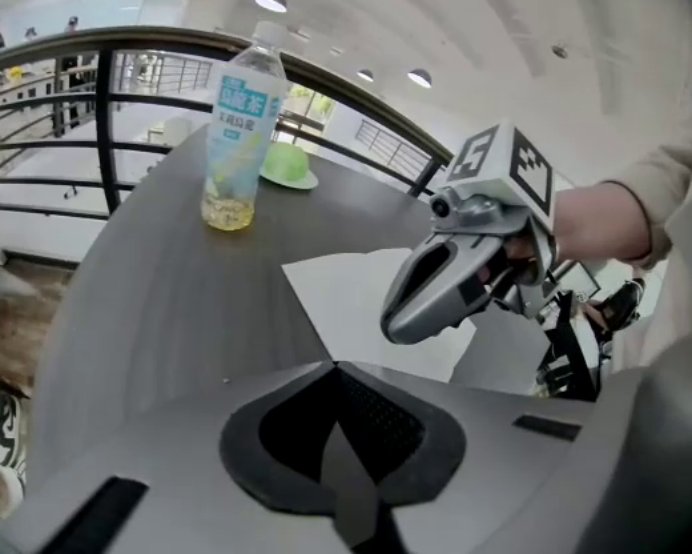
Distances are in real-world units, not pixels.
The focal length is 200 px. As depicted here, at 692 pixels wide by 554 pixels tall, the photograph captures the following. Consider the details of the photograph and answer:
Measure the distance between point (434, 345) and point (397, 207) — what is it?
490mm

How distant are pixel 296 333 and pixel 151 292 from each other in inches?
5.64

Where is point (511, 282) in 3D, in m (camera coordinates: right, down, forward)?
(0.147, 0.007, 0.152)

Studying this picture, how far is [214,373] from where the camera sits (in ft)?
0.434

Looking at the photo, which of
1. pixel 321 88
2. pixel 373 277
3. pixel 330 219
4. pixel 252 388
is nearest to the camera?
pixel 252 388

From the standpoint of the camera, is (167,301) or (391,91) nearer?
(167,301)

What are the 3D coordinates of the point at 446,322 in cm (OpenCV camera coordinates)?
(6.5, 3.0, 12.2)

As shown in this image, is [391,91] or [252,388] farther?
[391,91]

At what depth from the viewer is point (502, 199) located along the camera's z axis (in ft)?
0.377

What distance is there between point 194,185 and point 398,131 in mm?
734

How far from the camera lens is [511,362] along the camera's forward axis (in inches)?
13.32

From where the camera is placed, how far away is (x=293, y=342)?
0.604 feet

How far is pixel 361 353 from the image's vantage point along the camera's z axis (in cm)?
21.3

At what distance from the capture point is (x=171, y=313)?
138 millimetres

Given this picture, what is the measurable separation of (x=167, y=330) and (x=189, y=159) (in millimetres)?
340

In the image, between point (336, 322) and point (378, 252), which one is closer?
point (336, 322)

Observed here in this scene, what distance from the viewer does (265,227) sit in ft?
0.881

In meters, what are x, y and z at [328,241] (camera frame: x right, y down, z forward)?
(-0.029, -0.057, 0.319)

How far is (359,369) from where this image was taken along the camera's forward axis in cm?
10.0

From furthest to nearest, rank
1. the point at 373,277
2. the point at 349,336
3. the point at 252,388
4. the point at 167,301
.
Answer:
the point at 373,277, the point at 349,336, the point at 167,301, the point at 252,388

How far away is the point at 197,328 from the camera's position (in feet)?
0.477

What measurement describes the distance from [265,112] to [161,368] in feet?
0.791

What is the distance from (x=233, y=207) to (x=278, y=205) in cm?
11.8
